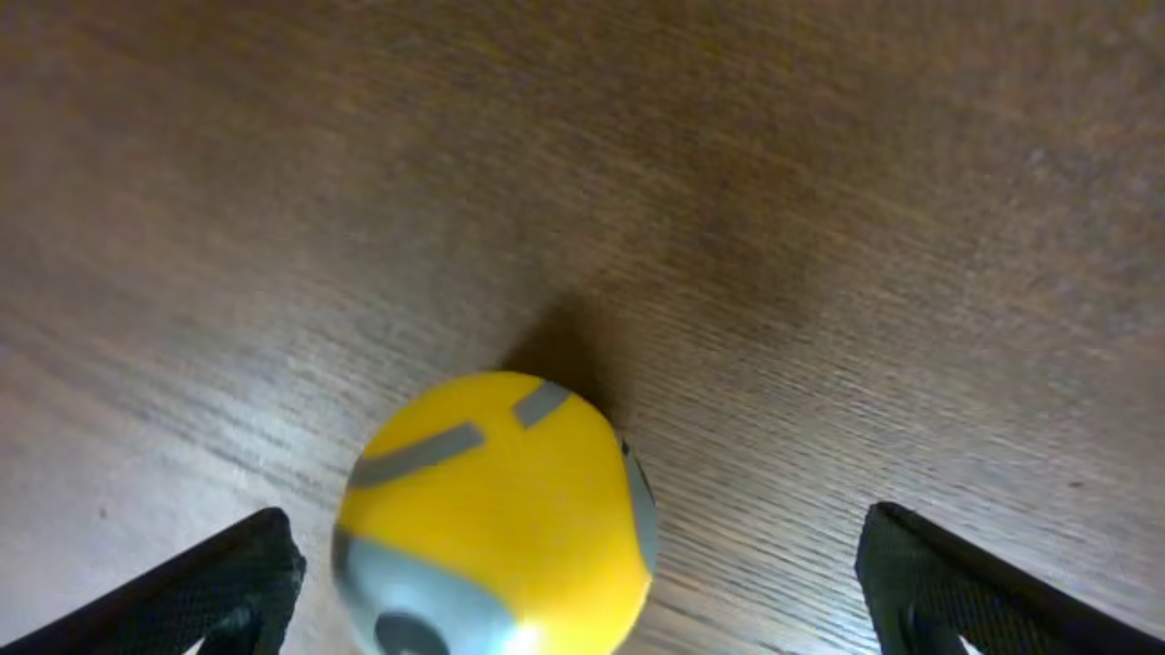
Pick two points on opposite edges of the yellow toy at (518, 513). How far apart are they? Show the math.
Actual span: about 5.3 cm
Endpoints: (339, 513), (654, 513)
Span in the image = 654 - 339 = 315 px
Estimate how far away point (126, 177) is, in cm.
14.6
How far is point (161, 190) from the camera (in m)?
0.145
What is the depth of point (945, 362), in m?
0.120
